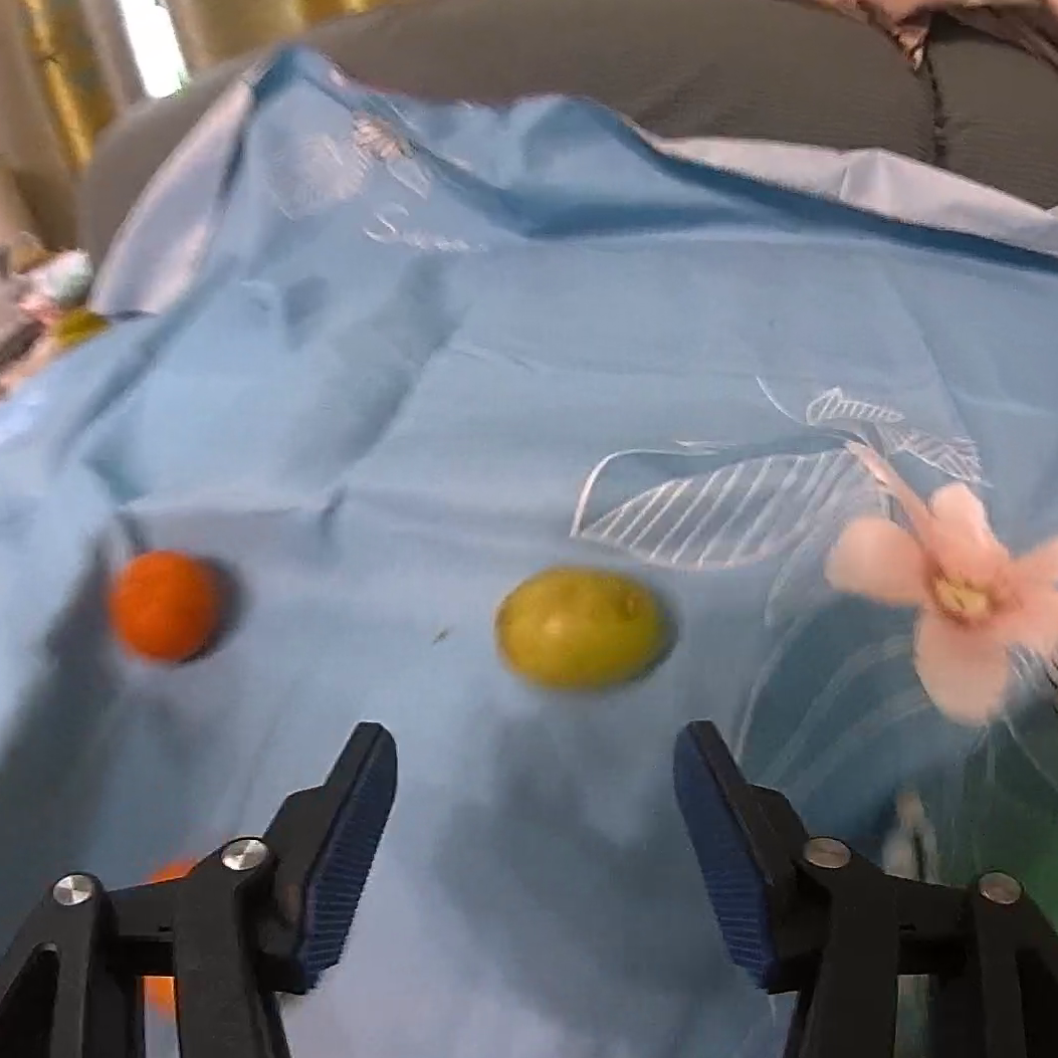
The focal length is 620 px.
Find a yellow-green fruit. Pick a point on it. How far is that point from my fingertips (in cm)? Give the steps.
Where the fingertips would meet: pixel (545, 745), depth ≈ 12.9 cm
Yellow-green fruit: pixel (581, 627), depth ≈ 16.3 cm
Forward = object depth - fingertip depth = 16.3 - 12.9 = 3.4 cm
Right of the fingertips ≈ 1.0 cm
Down from the fingertips ≈ -2.3 cm
Straight-line distance = √(forward² + right² + down²) = √(3.4² + 1.0² + (-2.3)²) = 4.2 cm
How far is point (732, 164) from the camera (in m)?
0.323
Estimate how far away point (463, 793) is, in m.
0.167
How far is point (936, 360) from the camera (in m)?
0.241
